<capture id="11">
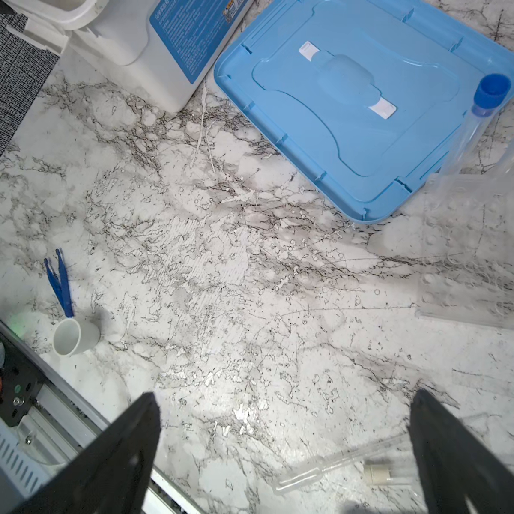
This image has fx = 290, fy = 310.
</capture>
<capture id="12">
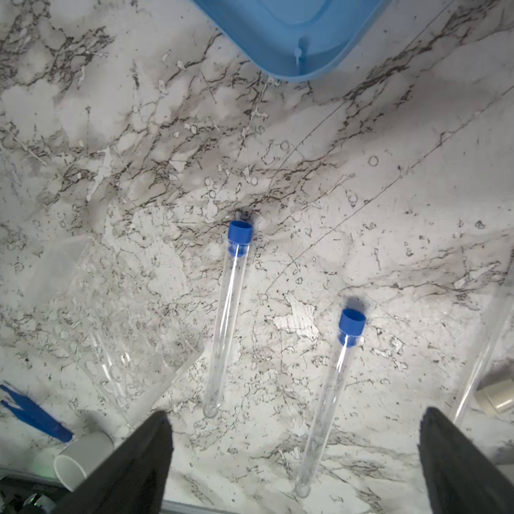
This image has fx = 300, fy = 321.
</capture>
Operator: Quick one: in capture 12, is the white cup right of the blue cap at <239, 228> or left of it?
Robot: left
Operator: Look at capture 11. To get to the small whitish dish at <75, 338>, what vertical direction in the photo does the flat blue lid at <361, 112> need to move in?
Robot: down
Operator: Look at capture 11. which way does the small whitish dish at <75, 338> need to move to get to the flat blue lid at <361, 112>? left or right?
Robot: right
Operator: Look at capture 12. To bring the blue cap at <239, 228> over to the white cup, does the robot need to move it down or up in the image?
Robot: down
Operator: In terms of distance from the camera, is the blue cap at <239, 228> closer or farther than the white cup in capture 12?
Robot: closer
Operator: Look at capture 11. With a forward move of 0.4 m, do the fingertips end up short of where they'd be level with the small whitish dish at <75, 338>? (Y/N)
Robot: N
